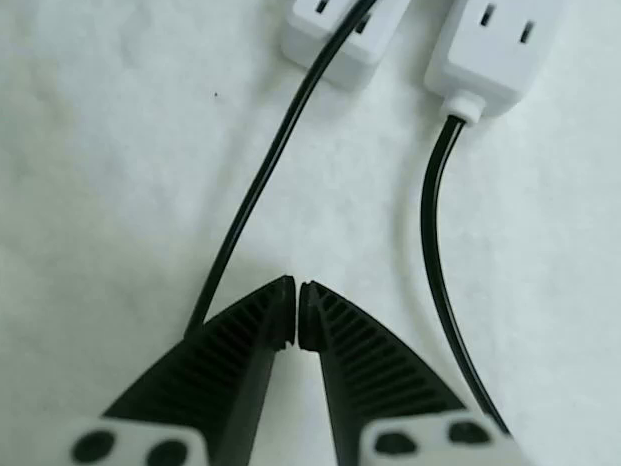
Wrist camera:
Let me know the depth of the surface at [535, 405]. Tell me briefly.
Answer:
The surface at [535, 405] has a depth from the camera of 0.140 metres.
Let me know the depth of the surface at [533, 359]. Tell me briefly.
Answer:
The surface at [533, 359] has a depth from the camera of 0.141 metres.
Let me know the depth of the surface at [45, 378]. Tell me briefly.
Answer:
The surface at [45, 378] has a depth from the camera of 0.134 metres.
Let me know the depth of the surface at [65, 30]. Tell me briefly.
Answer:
The surface at [65, 30] has a depth from the camera of 0.140 metres.
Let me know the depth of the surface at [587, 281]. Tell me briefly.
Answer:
The surface at [587, 281] has a depth from the camera of 0.145 metres.
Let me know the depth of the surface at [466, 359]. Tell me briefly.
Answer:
The surface at [466, 359] has a depth from the camera of 0.133 metres.
